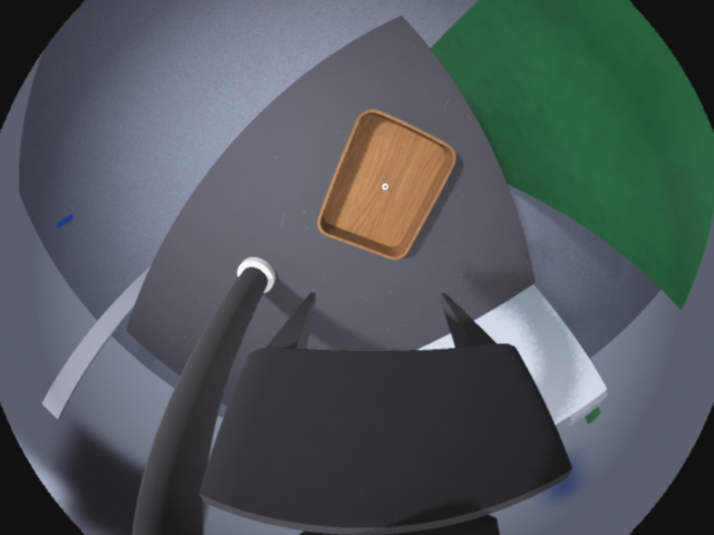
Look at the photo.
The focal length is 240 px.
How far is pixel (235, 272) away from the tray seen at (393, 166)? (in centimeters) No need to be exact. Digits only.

43

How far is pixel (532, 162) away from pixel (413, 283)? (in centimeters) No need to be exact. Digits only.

65

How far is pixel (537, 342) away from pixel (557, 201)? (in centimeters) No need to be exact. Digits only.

51

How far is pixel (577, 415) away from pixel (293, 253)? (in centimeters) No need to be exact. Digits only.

234

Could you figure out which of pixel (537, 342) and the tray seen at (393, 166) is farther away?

pixel (537, 342)

